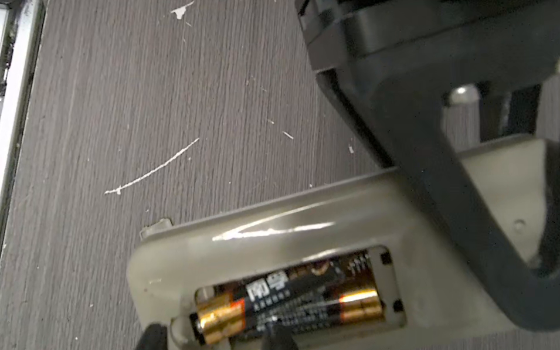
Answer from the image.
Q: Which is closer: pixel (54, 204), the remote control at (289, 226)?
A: the remote control at (289, 226)
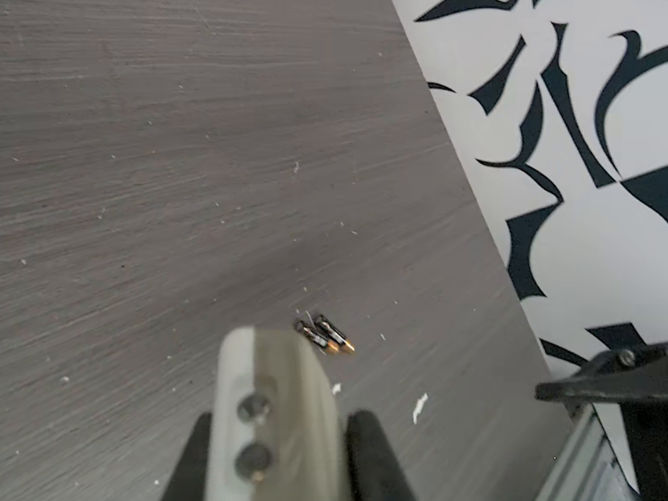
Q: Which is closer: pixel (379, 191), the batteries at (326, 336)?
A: the batteries at (326, 336)
